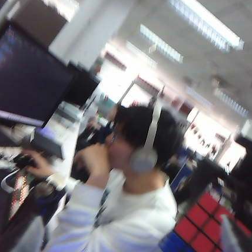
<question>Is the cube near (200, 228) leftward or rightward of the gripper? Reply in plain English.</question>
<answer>Relative to the end effector, the cube near (200, 228) falls on the right.</answer>
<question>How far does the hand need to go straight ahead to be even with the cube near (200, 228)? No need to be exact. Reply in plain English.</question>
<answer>The cube near (200, 228) lies ahead of the gripper tips, along the gripper axis, by 4 inches.</answer>
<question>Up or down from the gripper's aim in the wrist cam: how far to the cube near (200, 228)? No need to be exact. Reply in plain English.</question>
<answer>In the gripper frame, the vertical correction needed to align with the cube near (200, 228) is 6 inches down.</answer>
